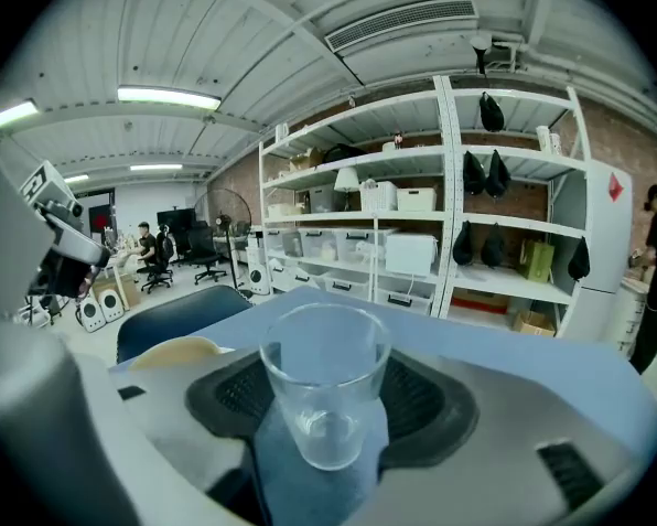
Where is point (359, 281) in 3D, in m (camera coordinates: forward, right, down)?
(1.356, 0.260, 0.156)

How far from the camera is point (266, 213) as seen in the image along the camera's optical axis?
195.4 cm

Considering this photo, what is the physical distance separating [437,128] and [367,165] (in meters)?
0.829

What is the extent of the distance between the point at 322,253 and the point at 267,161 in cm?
224.4

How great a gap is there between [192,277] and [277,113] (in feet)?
10.944

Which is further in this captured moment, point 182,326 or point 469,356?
point 182,326

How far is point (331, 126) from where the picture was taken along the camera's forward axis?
1.226m

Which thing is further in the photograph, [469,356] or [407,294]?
[407,294]

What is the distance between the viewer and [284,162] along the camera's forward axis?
92.62 inches

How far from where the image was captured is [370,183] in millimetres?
1123

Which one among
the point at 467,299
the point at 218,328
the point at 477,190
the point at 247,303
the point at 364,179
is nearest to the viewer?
the point at 218,328

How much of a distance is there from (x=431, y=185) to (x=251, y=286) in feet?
8.232

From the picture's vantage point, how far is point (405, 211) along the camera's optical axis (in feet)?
3.351

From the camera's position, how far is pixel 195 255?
7.964ft

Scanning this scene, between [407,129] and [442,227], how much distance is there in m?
0.983

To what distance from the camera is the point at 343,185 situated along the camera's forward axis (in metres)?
1.236

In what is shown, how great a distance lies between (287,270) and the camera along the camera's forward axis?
179.1cm

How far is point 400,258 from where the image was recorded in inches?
40.39

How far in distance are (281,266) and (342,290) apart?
827 millimetres

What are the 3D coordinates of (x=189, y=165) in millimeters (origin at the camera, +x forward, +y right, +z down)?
(3096, -3510, -2425)

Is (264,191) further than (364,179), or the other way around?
(264,191)

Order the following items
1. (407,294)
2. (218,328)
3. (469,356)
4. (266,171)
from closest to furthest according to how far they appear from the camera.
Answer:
(469,356)
(218,328)
(407,294)
(266,171)

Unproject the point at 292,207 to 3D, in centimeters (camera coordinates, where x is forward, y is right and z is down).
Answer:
(174.7, -39.3, -60.3)
